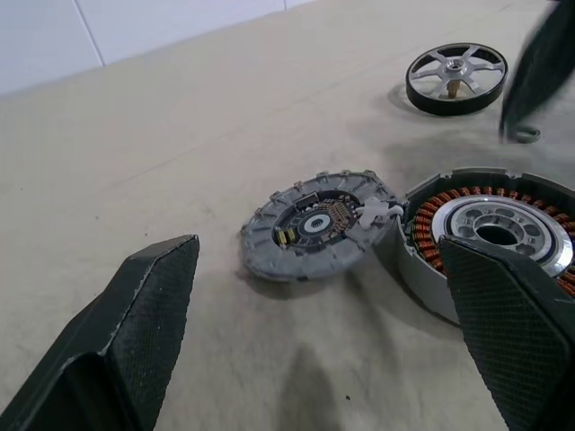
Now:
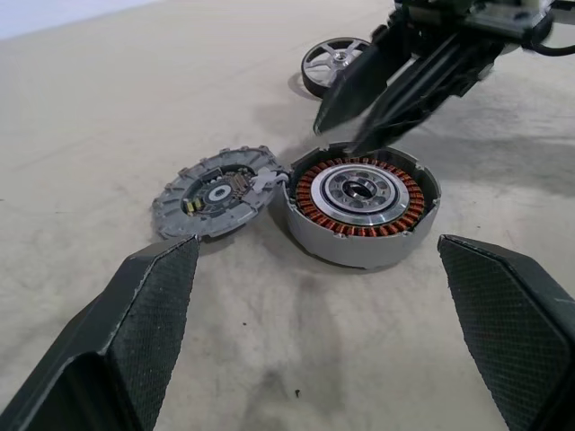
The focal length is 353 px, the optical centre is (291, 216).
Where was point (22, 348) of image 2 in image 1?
hidden
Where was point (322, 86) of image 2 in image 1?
[432, 99]
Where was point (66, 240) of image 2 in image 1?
hidden
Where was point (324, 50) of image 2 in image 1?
[434, 58]
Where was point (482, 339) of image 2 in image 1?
on the gripper
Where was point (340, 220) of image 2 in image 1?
hidden
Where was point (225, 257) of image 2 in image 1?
[322, 303]
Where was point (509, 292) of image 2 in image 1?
on the gripper
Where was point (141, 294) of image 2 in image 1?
on the gripper
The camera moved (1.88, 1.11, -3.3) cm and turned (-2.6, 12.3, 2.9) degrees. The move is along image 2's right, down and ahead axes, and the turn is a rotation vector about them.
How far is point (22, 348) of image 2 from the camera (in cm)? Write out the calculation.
Match in image 1: hidden, so can't triangulate
Depth by eye ≈ 17.3 cm
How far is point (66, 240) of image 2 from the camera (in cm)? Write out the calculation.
Match in image 1: hidden, so can't triangulate
Depth by eye ≈ 22.7 cm
